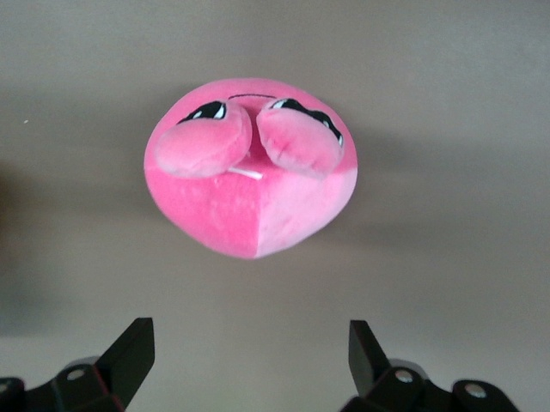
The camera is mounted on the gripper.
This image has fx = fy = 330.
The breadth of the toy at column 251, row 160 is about 18 centimeters.
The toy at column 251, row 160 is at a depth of 22 centimeters.
